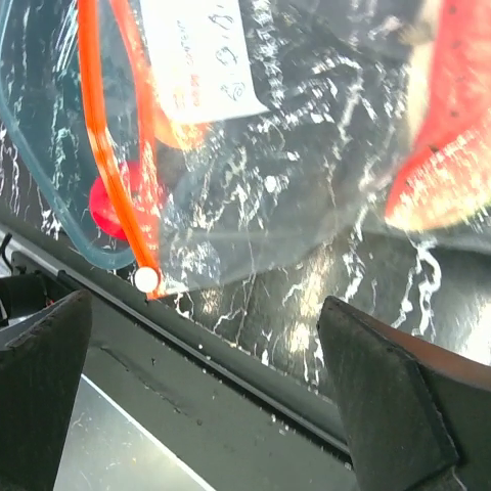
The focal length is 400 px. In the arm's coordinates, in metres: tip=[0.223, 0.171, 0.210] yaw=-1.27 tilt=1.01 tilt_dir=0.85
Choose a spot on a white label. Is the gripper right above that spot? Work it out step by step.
White label: at (195, 36)
Spot straight below the gripper: (373, 261)
Error right in the image ≈ -0.048 m
Error up in the image ≈ 0.129 m
Image right, in the arm's axes = (cos(yaw), sin(yaw)) = (cos(-1.27), sin(-1.27)) = (0.296, -0.955)
Image up, in the arm's axes = (-sin(yaw), cos(yaw)) = (0.955, 0.296)
Move = error right × image right + error up × image up = -0.048 × (0.296, -0.955) + 0.129 × (0.955, 0.296) = (0.109, 0.084) m
Goal = tip + move = (0.223, 0.171) + (0.109, 0.084) = (0.332, 0.255) m
Distance to move = √(0.109² + 0.084²) = 0.138 m
Lined up (within 0.02 m)? 0.138 ≥ 0.02, so no
